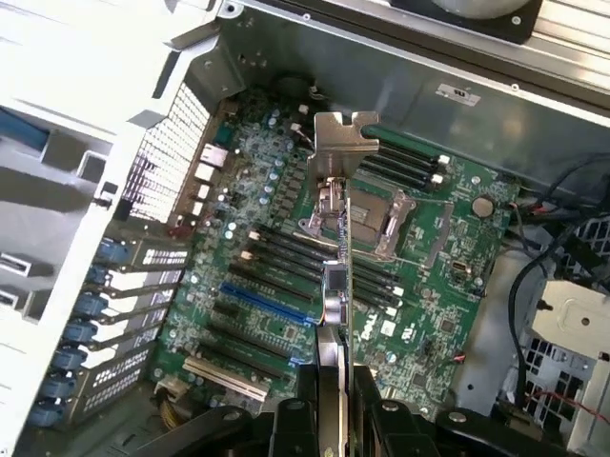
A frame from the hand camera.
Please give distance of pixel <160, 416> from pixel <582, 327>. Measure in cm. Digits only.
35.6
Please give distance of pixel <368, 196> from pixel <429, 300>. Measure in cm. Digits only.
11.7
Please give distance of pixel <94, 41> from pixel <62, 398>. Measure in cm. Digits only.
39.4
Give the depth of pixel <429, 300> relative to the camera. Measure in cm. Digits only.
36.2
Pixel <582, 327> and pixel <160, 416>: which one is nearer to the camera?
pixel <582, 327>
